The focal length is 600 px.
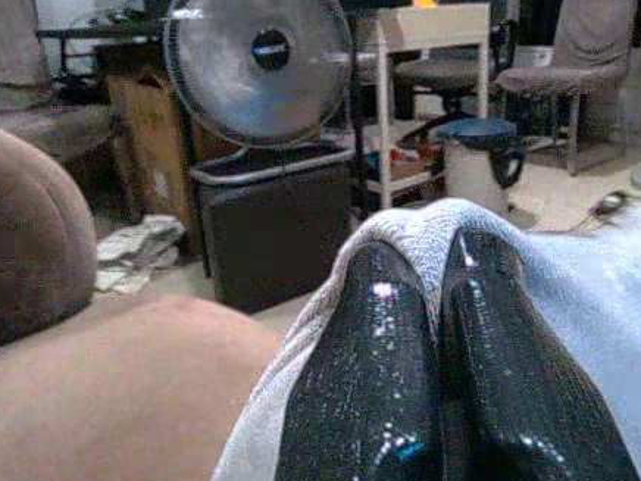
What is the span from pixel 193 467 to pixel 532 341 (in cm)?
43.4

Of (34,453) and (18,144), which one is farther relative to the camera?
(18,144)

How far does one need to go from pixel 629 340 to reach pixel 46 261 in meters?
0.725

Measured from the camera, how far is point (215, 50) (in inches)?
51.60

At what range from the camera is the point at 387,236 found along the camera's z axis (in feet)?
0.304

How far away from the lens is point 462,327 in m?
0.070

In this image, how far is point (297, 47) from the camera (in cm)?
137.7

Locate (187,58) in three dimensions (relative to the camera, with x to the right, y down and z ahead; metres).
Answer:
(-0.287, -0.396, 1.306)

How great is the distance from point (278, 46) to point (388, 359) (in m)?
1.358

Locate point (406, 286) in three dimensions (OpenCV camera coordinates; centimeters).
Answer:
(1.1, 0.6, 7.9)

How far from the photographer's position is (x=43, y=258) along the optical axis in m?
0.726

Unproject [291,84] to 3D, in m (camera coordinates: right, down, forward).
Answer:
(-0.067, -0.363, 1.389)

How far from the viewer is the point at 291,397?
0.225 feet

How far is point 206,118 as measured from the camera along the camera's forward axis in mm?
1364

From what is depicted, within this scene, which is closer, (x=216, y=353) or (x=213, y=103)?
(x=216, y=353)

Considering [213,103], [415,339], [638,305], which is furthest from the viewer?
[213,103]

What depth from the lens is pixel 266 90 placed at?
1.367 m

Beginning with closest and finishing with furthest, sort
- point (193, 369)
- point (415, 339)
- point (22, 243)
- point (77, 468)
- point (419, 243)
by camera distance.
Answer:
point (415, 339) < point (419, 243) < point (77, 468) < point (193, 369) < point (22, 243)

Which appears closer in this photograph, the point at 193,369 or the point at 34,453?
the point at 34,453

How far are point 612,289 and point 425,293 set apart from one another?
53 mm

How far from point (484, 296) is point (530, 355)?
11 millimetres

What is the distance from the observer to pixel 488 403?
0.198ft

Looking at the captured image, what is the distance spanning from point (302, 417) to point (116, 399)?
1.689ft
